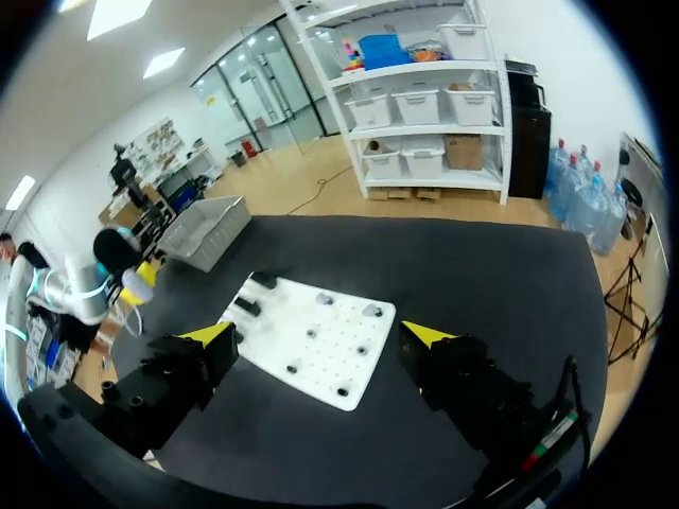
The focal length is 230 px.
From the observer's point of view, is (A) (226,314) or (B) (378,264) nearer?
(B) (378,264)

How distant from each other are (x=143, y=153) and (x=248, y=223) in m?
4.064

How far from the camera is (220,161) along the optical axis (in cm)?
429.5

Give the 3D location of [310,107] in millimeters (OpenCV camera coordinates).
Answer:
(-249, -2262, 3119)

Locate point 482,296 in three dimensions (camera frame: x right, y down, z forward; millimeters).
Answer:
(220, 69, 255)

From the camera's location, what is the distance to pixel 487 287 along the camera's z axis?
10.17 inches

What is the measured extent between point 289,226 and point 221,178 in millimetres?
4160

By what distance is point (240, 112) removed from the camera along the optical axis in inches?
142.49

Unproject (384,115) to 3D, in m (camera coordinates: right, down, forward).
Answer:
(0.385, -0.868, 1.250)

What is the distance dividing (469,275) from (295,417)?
12.49 inches

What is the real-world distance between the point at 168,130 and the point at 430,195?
453.6cm

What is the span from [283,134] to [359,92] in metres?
2.573

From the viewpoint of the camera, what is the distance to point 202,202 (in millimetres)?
740

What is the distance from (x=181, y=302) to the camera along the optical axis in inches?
18.91

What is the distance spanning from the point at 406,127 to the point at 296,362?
4.722ft

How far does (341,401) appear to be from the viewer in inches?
8.93

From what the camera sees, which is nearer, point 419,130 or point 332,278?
point 332,278

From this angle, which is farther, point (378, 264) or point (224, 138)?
point (224, 138)

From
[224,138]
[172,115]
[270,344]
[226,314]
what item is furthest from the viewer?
[224,138]

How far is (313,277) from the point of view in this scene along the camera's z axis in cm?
39.6

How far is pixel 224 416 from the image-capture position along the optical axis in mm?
250

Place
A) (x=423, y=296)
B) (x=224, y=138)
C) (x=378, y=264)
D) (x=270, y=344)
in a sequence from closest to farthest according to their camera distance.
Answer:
(x=423, y=296), (x=270, y=344), (x=378, y=264), (x=224, y=138)

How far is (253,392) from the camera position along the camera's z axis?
272 millimetres
